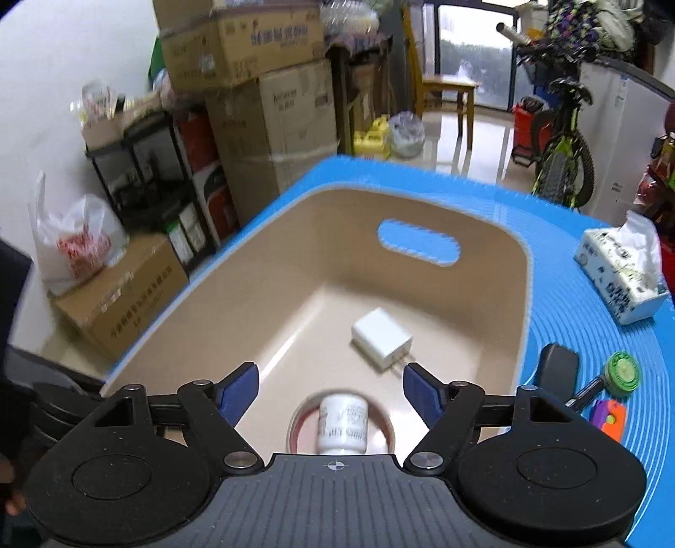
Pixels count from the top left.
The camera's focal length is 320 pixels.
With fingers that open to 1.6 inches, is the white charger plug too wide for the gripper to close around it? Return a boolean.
true
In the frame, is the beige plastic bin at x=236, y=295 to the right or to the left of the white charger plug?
left
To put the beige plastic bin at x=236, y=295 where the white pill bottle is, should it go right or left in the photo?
right
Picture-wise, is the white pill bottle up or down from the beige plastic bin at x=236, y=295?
down
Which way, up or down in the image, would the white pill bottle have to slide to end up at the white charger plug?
up
